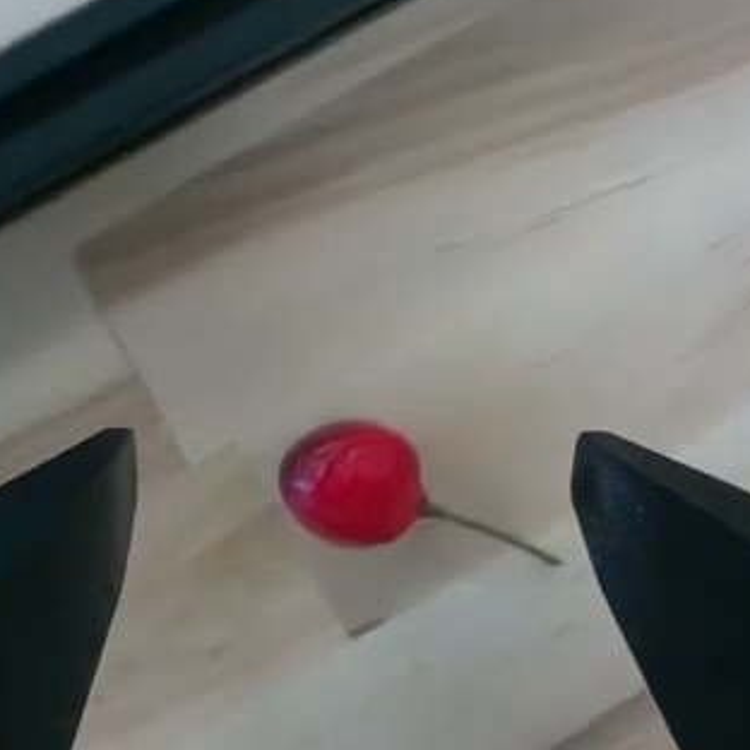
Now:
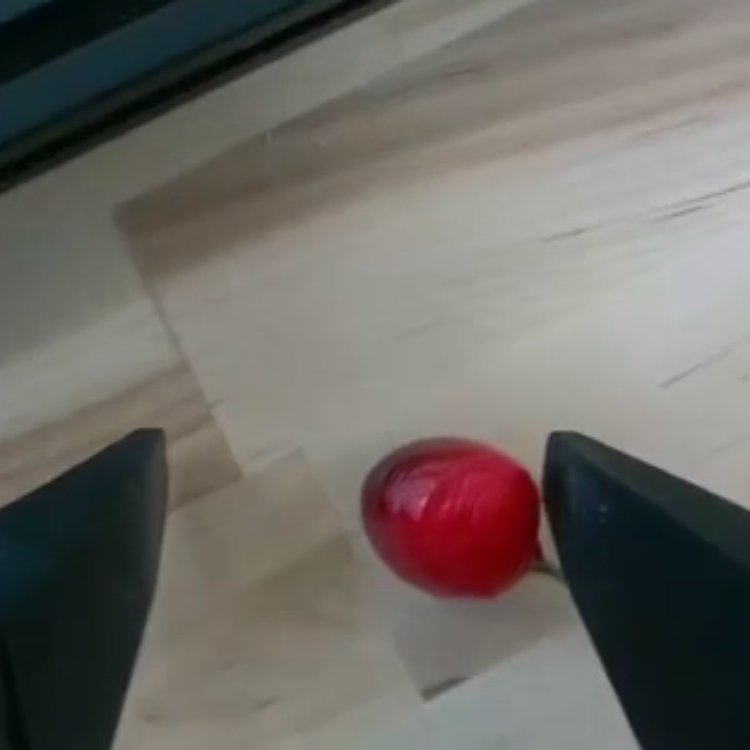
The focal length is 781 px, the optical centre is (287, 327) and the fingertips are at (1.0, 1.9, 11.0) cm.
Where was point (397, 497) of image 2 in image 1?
[306, 470]
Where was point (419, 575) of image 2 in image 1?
[328, 532]
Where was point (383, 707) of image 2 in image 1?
[317, 648]
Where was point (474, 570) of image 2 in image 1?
[372, 525]
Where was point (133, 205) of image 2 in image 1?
[89, 245]
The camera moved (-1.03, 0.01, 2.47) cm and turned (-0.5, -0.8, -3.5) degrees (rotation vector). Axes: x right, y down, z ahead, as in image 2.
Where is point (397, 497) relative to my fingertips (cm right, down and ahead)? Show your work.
In image 1: (306, 470)
Lens distortion: small
With the camera's turn undone = (306, 470) rotated by (0.5, 0.8, 3.5) degrees = (308, 464)
Shift in x = 308 - 397 = -89 px
Pixels from centre = 308 - 287 = 21 px
Depth = (focal length * move right - pixels from centre * move ahead) / shift = (781 * (-1.03) - 21 * 2.47) / (-89) = (-804.43 - 51.87) / (-89) = -856.3 / (-89) = 9.6 cm
Right of the camera = (x - centre x) * depth / focal length = (397 - 287) * 9.6 / 781 = 1.4 cm
Down from the camera = (y - centre y) * depth / focal length = (497 - 327) * 9.6 / 781 = 2.1 cm
From the fingertips = (right, down, depth) - fingertips = (1.4, 2.1, 9.6) - (1.0, 1.9, 11.0) = (0.4, 0.2, -1.4) cm
Between the fingers? yes
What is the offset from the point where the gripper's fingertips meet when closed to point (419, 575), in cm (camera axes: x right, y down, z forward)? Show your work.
In image 1: (328, 532)
Lens distortion: small
With the camera's turn undone = (328, 532) rotated by (0.5, 0.8, 3.5) degrees = (326, 527)
Shift in x = 326 - 419 = -93 px
Pixels from centre = 326 - 287 = 39 px
Depth = (focal length * move right - pixels from centre * move ahead) / shift = (781 * (-1.03) - 39 * 2.47) / (-93) = (-804.43 - 96.33) / (-93) = -900.76 / (-93) = 9.7 cm
Right of the camera = (x - centre x) * depth / focal length = (419 - 287) * 9.7 / 781 = 1.6 cm
Down from the camera = (y - centre y) * depth / focal length = (575 - 327) * 9.7 / 781 = 3.1 cm
From the fingertips = (right, down, depth) - fingertips = (1.6, 3.1, 9.7) - (1.0, 1.9, 11.0) = (0.6, 1.2, -1.3) cm
Between the fingers? yes
